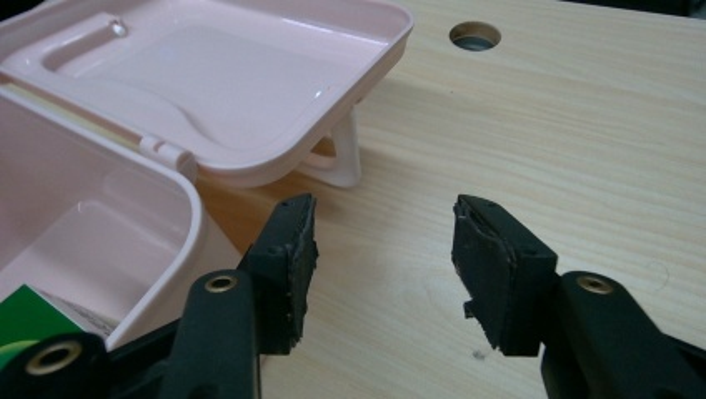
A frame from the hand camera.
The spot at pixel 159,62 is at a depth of 23 centimetres.
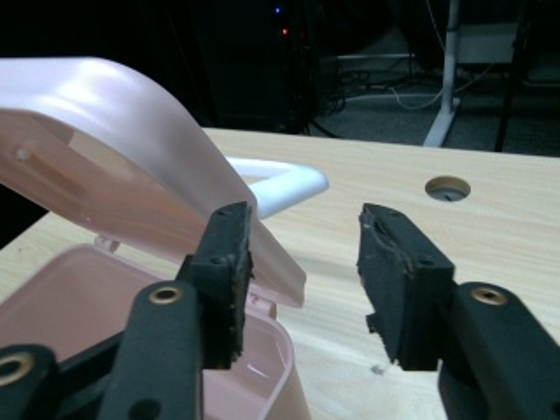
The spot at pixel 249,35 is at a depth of 161 centimetres.
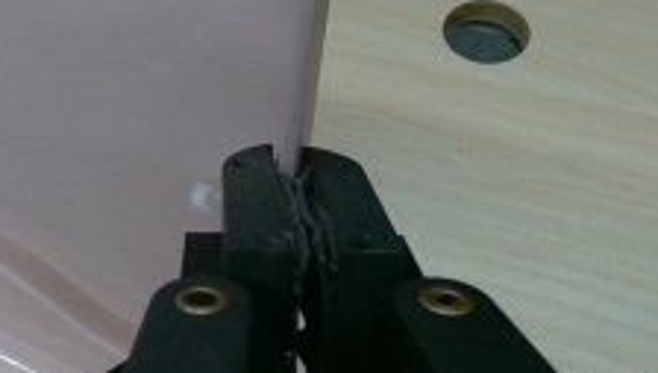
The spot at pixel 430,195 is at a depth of 35 centimetres.
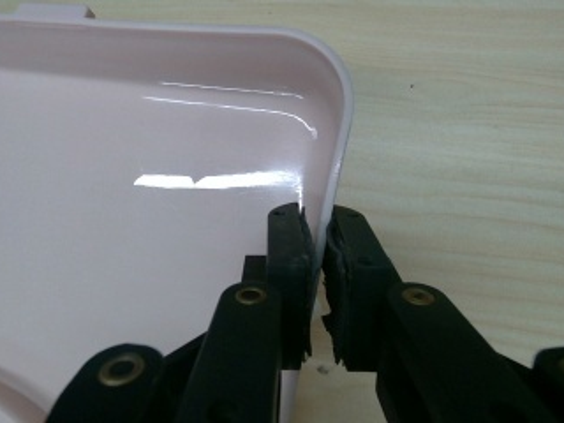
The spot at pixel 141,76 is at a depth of 16 centimetres.
